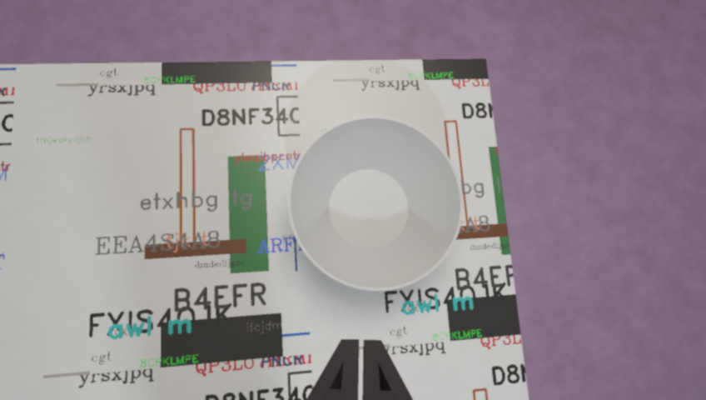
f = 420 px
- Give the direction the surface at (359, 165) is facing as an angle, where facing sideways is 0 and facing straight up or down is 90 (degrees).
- Approx. 39°
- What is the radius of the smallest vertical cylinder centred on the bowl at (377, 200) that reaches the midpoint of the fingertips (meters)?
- Approx. 0.10 metres
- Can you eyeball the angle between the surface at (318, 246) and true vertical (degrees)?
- Approx. 35°
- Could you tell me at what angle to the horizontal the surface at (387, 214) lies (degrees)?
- Approx. 0°
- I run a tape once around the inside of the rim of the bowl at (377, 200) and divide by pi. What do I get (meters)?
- Approx. 0.16 metres
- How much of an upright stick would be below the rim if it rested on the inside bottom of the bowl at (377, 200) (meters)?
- Approx. 0.05 metres
